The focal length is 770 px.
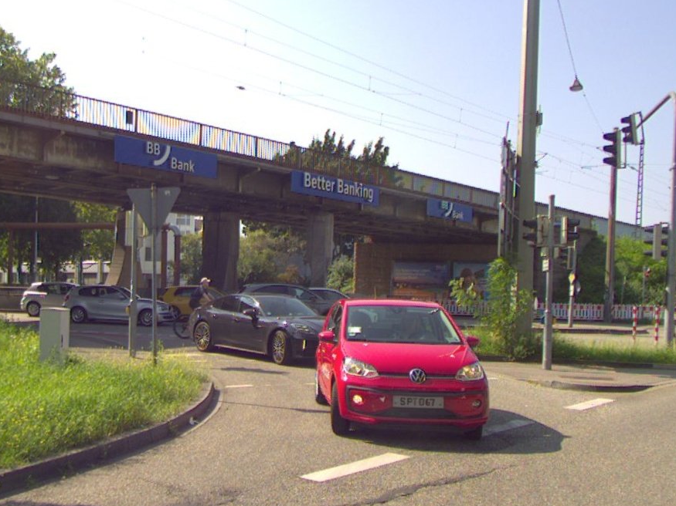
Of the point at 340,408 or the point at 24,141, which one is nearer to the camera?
the point at 340,408

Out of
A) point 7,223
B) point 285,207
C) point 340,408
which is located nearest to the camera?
point 340,408

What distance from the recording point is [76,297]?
87.8 ft

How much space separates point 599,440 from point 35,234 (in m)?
50.1

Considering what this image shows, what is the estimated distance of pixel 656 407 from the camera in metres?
11.3

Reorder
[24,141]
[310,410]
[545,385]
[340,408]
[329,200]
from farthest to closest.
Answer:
[329,200] → [24,141] → [545,385] → [310,410] → [340,408]

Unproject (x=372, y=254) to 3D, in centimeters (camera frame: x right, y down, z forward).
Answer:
(214, 15, 5359)

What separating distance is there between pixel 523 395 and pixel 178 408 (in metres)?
5.68

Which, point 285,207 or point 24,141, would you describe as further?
point 285,207

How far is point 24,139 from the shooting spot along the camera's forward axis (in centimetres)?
2385

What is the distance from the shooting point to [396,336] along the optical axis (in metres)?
8.90

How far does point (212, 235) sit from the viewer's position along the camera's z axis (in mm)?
35700

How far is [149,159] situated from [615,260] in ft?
113

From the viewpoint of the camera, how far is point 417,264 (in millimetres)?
53443

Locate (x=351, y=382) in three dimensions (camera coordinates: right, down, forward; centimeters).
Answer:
(12, 133, 829)

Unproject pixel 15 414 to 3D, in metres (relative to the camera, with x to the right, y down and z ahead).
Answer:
(-2.80, 1.36, 6.27)

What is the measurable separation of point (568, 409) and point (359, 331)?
9.79 feet

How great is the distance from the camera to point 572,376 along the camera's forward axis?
46.5 feet

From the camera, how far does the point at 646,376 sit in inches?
602

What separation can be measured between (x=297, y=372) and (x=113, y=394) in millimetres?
6786

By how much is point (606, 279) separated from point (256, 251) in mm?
23319

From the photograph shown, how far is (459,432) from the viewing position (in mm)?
8788

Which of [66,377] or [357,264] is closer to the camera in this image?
[66,377]
